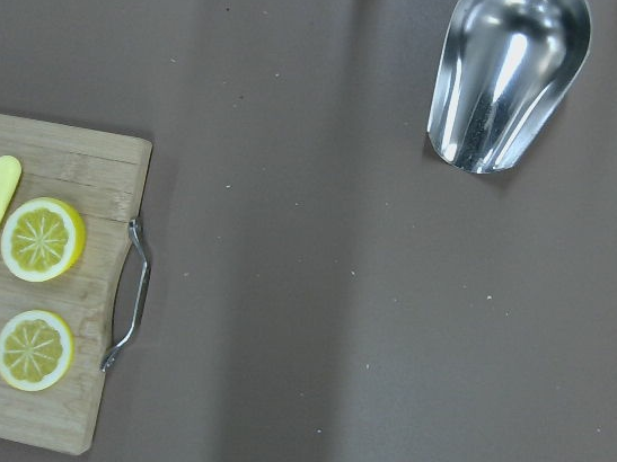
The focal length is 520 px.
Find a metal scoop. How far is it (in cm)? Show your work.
Position in the image: (514, 53)
Edge pixels: (453, 11), (575, 72)
Span in the image = √((575 - 453)² + (72 - 11)²) = 136 px
True span ≈ 9.5 cm
Distance = focal length · true span / span in the image = 520 · 9.5 / 136 = 36.3 cm
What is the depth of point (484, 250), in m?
0.390
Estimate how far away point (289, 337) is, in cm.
39.3
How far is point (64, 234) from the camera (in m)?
0.377
